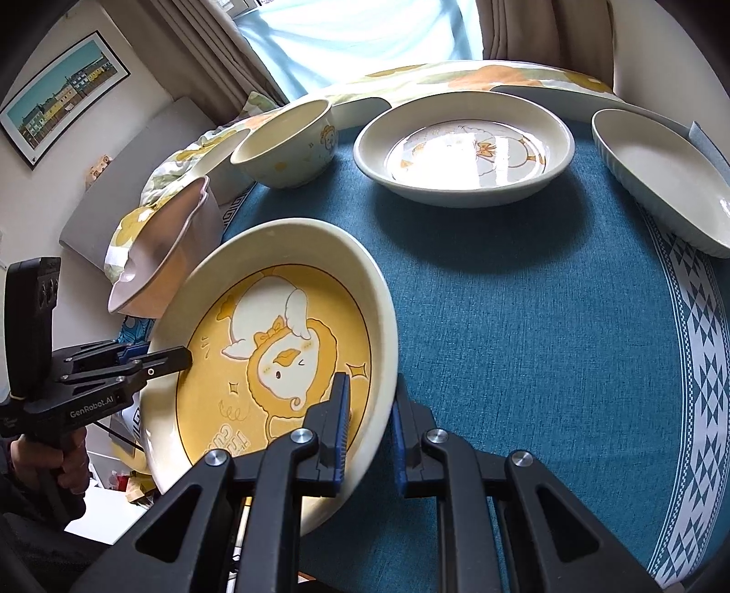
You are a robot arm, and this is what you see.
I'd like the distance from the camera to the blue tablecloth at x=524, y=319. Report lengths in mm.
Around 125mm.
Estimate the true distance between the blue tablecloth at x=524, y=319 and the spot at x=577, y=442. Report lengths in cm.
Around 6.7cm.
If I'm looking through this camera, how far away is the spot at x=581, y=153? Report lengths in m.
Around 0.157m.
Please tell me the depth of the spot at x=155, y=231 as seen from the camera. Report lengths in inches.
Around 10.4in.
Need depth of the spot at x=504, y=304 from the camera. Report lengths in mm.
Around 133mm.
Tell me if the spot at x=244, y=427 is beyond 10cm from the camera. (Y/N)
Y.
